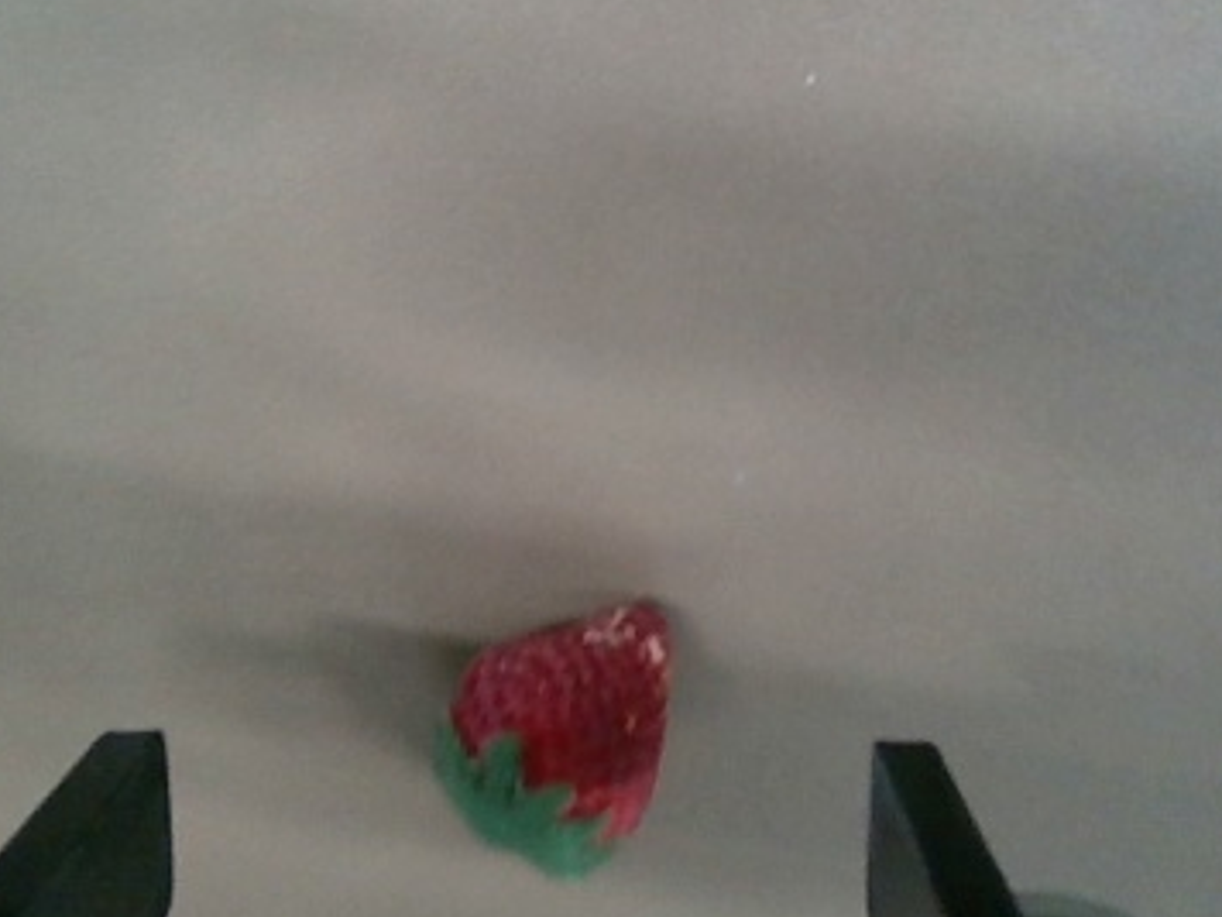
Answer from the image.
Q: Jaw opening for the red strawberry, in mm?
A: Approximately 29 mm.
Q: Camera distance of the red strawberry, in mm?
A: Approximately 174 mm.
